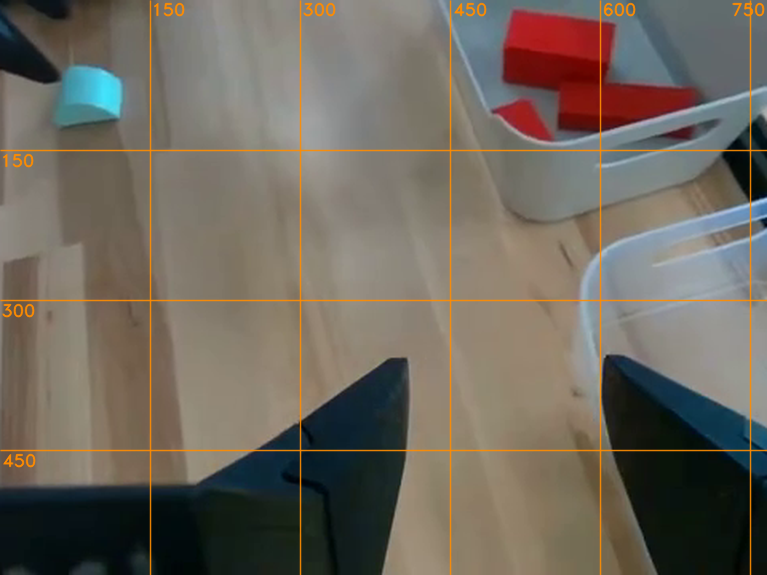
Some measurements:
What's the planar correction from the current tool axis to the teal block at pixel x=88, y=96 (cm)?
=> Left: 23.7 centimetres, then up: 5.5 centimetres.
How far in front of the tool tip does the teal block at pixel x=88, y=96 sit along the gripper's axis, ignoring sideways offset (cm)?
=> 23.5 centimetres.
